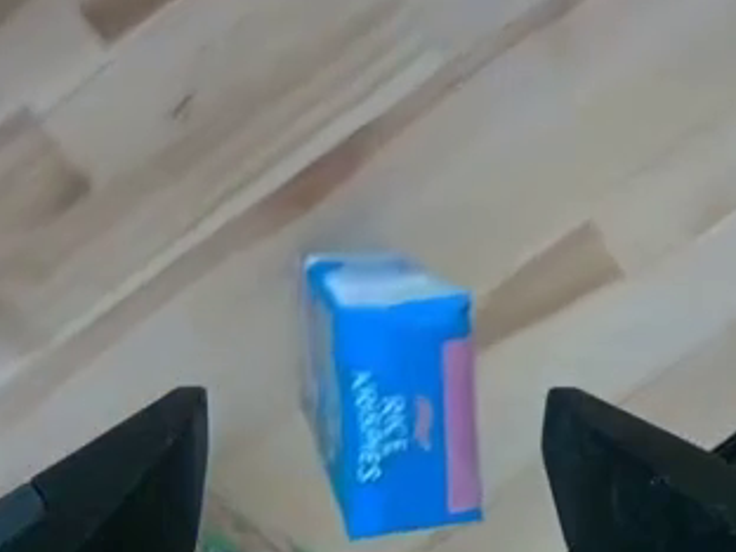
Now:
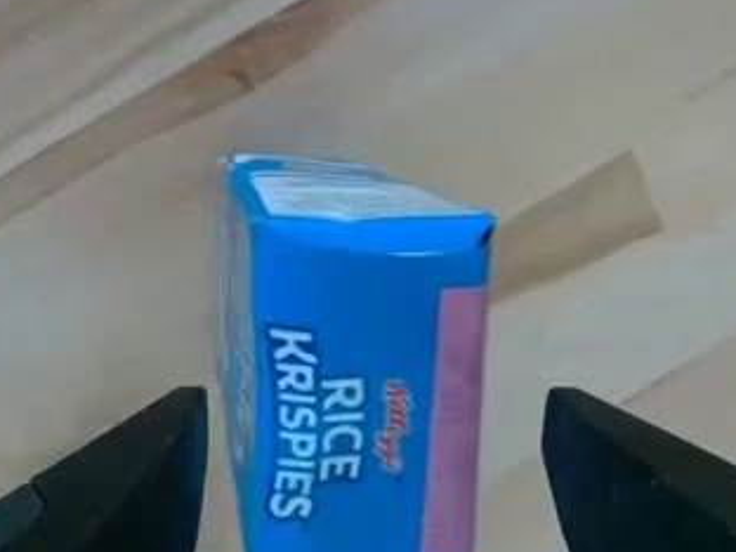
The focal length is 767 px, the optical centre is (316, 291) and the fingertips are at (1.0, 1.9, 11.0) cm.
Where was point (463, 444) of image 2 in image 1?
[466, 430]
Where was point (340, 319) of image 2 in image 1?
[388, 363]
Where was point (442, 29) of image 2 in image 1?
[442, 150]
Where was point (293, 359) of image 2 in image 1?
[364, 386]
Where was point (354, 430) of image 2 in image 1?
[402, 425]
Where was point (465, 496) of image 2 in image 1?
[472, 462]
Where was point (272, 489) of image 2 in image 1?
[357, 464]
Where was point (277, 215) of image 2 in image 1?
[346, 306]
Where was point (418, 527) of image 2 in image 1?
[445, 481]
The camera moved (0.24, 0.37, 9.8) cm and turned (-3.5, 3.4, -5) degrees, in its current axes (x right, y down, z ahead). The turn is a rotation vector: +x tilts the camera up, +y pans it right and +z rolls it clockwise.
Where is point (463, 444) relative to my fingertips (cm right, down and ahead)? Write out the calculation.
In image 1: (466, 430)
Lens distortion: small
Corrected for the turn = (466, 430) rotated by (3.5, -3.4, 5) degrees = (408, 391)
Parallax in x = 408 - 463 = -55 px
Pixels from centre = 408 - 316 = 92 px
Depth = (focal length * move right - pixels from centre * move ahead) / parallax = (767 * 0.24 - 92 * 9.8) / (-55) = (184.08 - 901.6) / (-55) = -717.52 / (-55) = 13.0 cm
Right of the camera = (x - centre x) * depth / focal length = (463 - 316) * 13.0 / 767 = 2.5 cm
Down from the camera = (y - centre y) * depth / focal length = (444 - 291) * 13.0 / 767 = 2.6 cm
Offset = (right, down, depth) - fingertips = (2.5, 2.6, 13.0) - (1.0, 1.9, 11.0) = (1.5, 0.7, 2.0) cm
If I closed now, would that point be between the fingertips? no
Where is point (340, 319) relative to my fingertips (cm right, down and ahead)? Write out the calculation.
In image 1: (388, 363)
Lens distortion: small
Corrected for the turn = (388, 363) rotated by (3.5, -3.4, 5) degrees = (338, 320)
Parallax in x = 338 - 340 = -2 px, too small to triangulate
Depth by eye: about 12.3 cm
Right of the camera = (x - centre x) * depth / focal length = (340 - 316) * 12.3 / 767 = 0.4 cm
Down from the camera = (y - centre y) * depth / focal length = (319 - 291) * 12.3 / 767 = 0.4 cm
Offset = (right, down, depth) - fingertips = (0.4, 0.4, 12.3) - (1.0, 1.9, 11.0) = (-0.6, -1.5, 1.3) cm
If I closed now, would that point be between the fingertips? no
